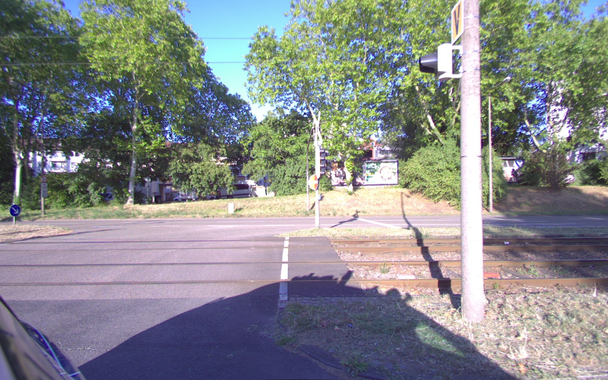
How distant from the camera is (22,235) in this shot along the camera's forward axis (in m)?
12.1

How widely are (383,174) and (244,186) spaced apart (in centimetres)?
1936

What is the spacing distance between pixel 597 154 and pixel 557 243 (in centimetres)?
4583

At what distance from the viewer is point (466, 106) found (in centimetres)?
349

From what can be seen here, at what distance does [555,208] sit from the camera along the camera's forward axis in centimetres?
2724

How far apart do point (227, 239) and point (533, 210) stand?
27188mm

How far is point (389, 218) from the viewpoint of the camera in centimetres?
2386

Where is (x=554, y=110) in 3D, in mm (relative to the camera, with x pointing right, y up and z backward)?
(27500, 8146, -33991)

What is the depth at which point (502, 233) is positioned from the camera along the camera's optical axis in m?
11.3

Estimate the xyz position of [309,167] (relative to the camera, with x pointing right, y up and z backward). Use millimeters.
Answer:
(1014, 2038, -30974)

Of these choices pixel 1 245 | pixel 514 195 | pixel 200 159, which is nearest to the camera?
pixel 1 245

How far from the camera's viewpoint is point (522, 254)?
26.9 ft

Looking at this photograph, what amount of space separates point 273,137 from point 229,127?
8045 mm

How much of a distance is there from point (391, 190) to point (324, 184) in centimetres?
747

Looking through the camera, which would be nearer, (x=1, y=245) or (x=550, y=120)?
(x=1, y=245)

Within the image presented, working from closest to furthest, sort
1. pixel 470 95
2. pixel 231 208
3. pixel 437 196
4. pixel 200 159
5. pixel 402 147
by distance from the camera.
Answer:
pixel 470 95, pixel 231 208, pixel 437 196, pixel 200 159, pixel 402 147

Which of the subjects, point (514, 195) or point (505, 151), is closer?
point (514, 195)

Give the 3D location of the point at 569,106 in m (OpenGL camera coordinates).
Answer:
(24.56, 7.31, -28.73)

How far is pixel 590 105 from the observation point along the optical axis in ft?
92.6

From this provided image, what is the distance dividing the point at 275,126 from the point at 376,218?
18.4 m

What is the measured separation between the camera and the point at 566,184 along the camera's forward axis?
29.3 metres

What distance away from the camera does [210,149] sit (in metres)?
36.5

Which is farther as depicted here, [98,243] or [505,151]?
[505,151]
